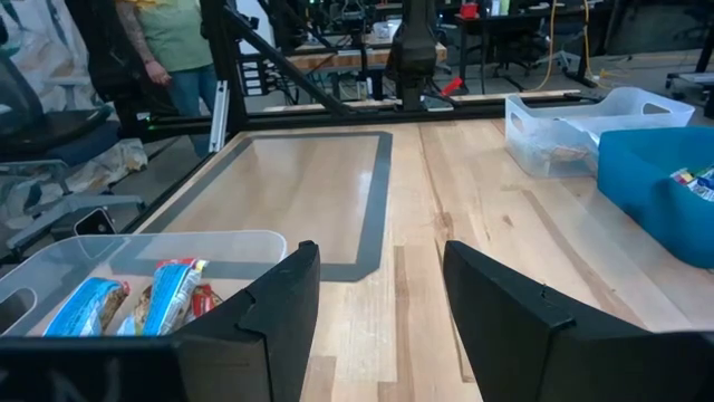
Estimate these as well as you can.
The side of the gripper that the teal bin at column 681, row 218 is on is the right.
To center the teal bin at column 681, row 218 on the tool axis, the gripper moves 28.3 cm right and 7.4 cm down.
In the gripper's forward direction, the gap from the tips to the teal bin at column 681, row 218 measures 20.2 cm.
